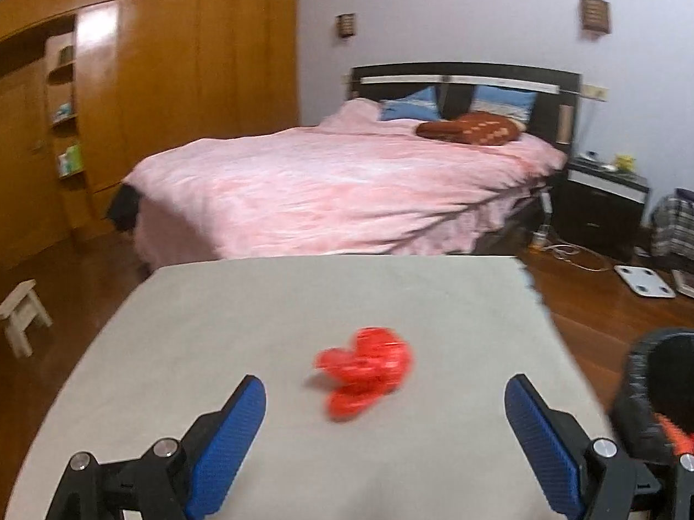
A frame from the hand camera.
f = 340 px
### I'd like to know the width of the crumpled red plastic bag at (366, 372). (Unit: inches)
Around 1.9 inches

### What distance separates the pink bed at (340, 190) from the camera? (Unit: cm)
Around 73.9 centimetres

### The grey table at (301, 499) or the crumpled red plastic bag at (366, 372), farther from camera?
The crumpled red plastic bag

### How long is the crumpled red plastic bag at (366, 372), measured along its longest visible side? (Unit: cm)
Around 7.5 centimetres

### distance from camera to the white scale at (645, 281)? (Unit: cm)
Around 138.7 centimetres

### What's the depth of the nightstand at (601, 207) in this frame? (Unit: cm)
Around 155.3 centimetres

